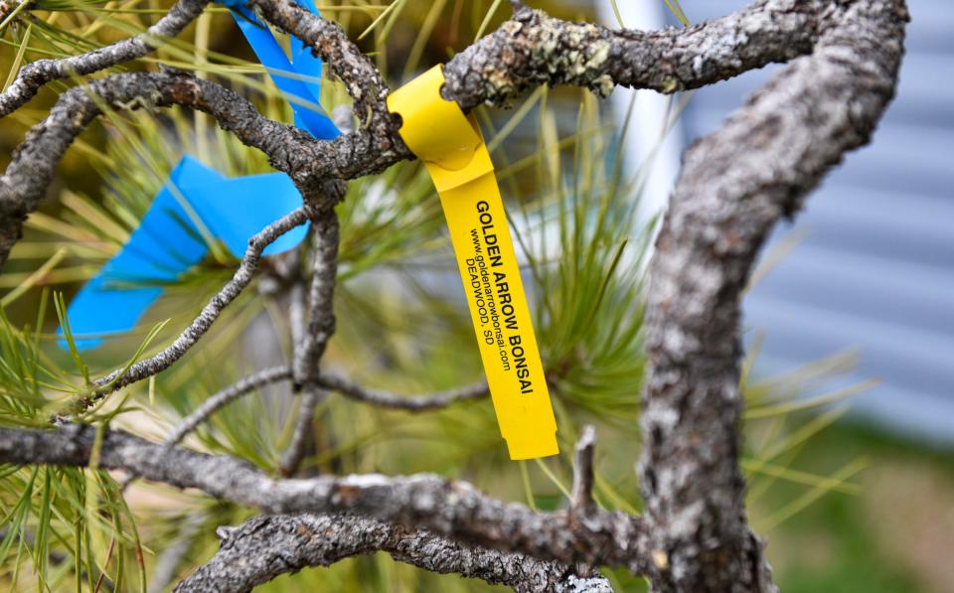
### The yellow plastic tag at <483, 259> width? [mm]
Close to 17 millimeters.

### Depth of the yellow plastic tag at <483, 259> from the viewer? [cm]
It's roughly 35.9 centimeters from the lens.

